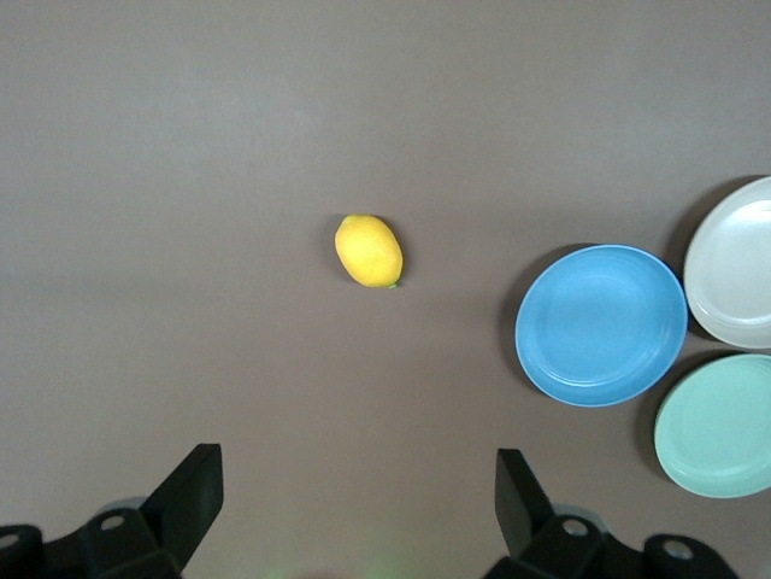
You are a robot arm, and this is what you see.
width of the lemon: 7cm
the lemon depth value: 48cm
